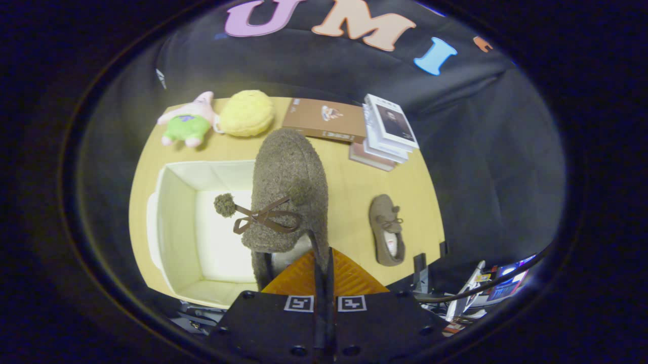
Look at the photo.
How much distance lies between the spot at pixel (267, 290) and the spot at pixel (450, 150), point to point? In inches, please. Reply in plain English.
Somewhere around 50 inches.
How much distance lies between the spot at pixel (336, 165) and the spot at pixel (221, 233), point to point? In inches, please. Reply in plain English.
Somewhere around 15 inches.
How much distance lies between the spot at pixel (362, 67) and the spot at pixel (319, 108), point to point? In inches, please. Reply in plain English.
Somewhere around 14 inches.
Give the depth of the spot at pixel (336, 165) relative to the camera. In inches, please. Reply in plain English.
The camera is 20 inches from the spot at pixel (336, 165).
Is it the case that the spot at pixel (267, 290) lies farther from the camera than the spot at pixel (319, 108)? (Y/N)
N.
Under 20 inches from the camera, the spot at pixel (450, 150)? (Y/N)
N.
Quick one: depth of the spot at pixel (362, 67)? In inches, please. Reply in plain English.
It's about 21 inches away.
